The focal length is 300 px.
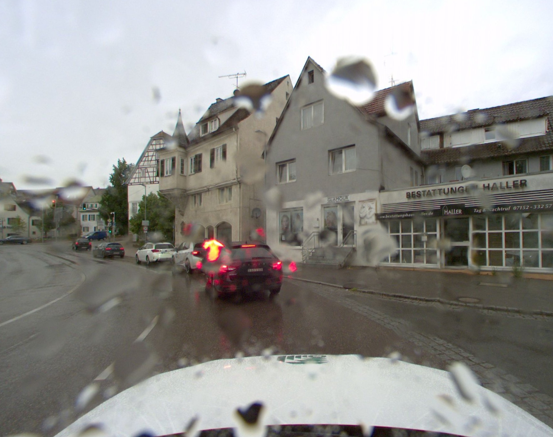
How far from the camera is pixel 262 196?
2340 cm

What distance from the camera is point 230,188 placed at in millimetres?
22803

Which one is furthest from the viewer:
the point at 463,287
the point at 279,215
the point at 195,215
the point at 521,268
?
the point at 195,215

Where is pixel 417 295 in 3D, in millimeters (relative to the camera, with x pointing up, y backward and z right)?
(-1941, -7425, 3634)

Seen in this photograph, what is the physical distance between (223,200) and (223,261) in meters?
16.7

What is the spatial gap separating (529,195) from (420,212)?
12.9 feet

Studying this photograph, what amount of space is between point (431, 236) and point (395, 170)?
5034 mm

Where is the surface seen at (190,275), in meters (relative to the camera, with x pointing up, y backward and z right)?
(-2.51, -13.48, -3.73)

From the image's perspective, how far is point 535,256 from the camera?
10470 mm

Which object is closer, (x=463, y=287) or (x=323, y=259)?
(x=463, y=287)

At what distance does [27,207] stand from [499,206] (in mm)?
87125

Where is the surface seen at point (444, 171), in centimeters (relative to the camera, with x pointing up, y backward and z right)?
(337, -2150, 1226)

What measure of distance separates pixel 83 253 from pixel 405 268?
40.1 metres

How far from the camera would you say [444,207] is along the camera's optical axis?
11885mm

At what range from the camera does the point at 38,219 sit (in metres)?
72.6

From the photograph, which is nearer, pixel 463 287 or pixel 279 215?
pixel 463 287

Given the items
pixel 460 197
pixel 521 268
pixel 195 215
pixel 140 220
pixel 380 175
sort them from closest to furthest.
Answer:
pixel 521 268 < pixel 460 197 < pixel 380 175 < pixel 195 215 < pixel 140 220

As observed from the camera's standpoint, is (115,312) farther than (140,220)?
No

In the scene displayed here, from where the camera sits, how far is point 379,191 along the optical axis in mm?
14488

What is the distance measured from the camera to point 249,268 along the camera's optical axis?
729cm

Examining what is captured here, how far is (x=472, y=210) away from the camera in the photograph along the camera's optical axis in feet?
36.9

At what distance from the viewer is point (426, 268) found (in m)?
12.4

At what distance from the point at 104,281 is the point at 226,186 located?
1185cm
